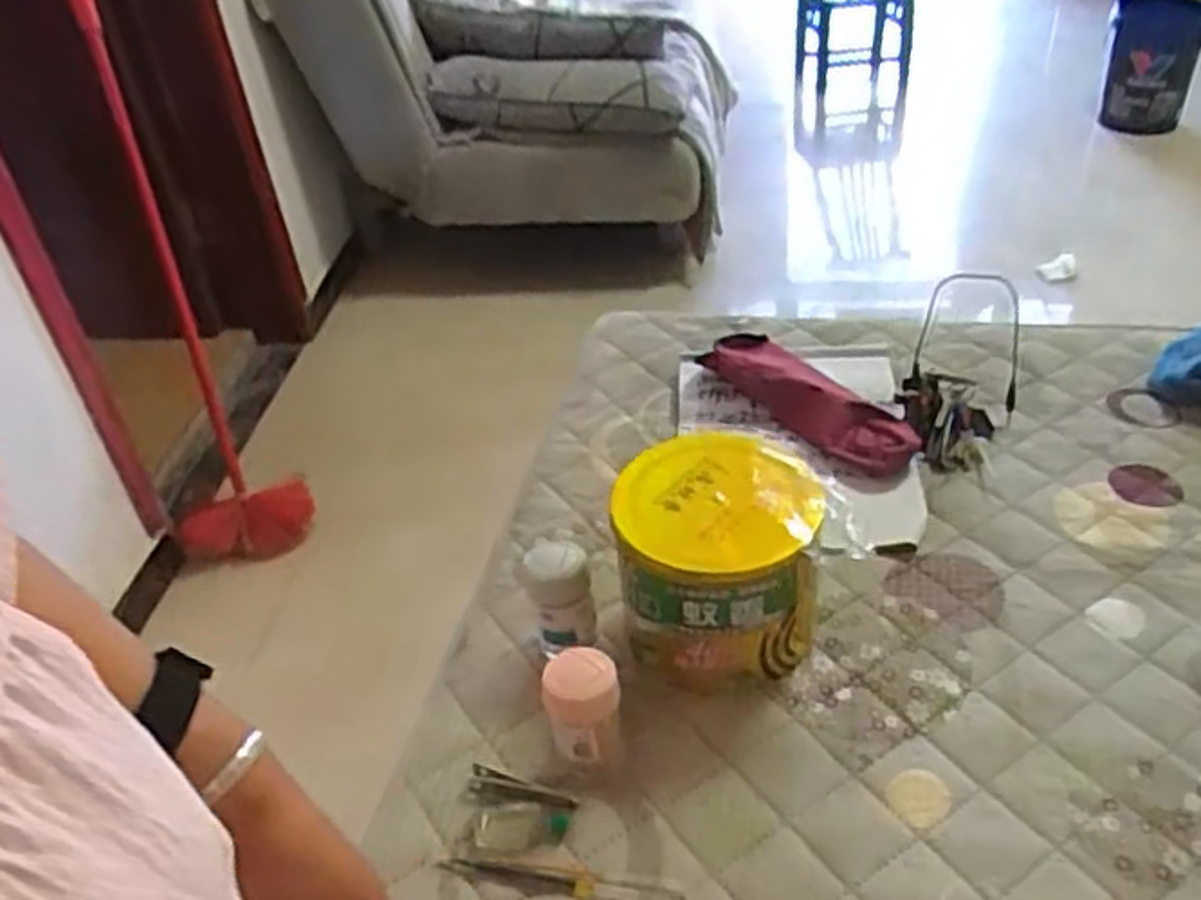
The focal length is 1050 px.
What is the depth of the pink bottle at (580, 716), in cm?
67.0
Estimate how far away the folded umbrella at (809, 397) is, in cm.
97.3
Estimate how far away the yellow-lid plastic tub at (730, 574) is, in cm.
74.6
